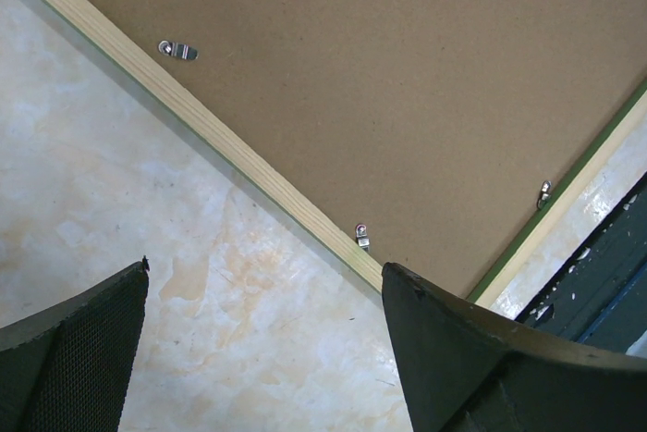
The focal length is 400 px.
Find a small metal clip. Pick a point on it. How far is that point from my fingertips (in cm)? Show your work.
Where the fingertips would meet: pixel (265, 274), depth ≈ 14.9 cm
Small metal clip: pixel (176, 50), depth ≈ 23.7 cm
Forward = object depth - fingertip depth = 23.7 - 14.9 = 8.8 cm
Right of the fingertips ≈ -5.3 cm
Down from the fingertips ≈ -12.2 cm
Distance = sqrt(forward^2 + right^2 + down^2) = sqrt(8.8^2 + (-5.3)^2 + (-12.2)^2) = 15.9 cm
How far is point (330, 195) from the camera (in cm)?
27.8
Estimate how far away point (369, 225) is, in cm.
28.9
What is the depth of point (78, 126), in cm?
24.2
